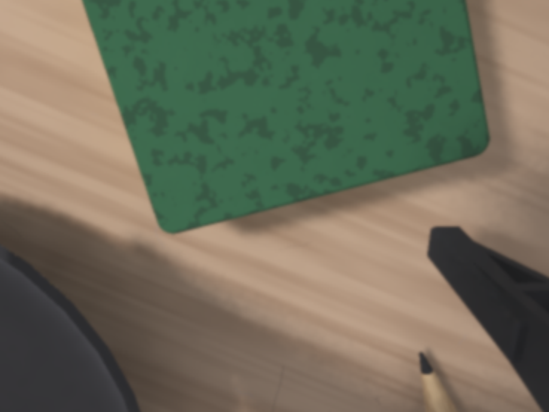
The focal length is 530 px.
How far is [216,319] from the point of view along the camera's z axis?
0.152 meters

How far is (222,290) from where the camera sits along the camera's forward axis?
0.149 metres

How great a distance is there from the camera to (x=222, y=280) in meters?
0.148

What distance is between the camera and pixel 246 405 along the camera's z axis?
0.162m

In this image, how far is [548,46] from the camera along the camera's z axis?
0.133m

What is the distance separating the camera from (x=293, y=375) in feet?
0.522

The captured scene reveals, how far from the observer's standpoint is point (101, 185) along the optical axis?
13.7 cm

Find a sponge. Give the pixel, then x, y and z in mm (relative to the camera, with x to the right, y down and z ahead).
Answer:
[267, 0], at (-2, -39, 100)
